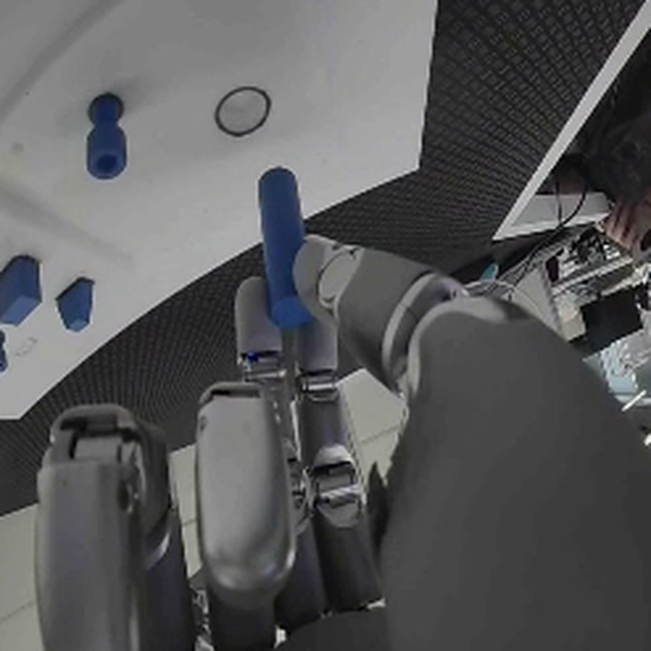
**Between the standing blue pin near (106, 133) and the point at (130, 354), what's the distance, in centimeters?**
22.9 cm

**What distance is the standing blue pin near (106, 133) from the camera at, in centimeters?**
9.9 cm

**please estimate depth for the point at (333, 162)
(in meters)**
0.193 m

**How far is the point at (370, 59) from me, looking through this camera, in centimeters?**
13.9 cm

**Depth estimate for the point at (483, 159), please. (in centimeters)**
25.2 cm

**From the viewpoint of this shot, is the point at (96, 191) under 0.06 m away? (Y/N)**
N

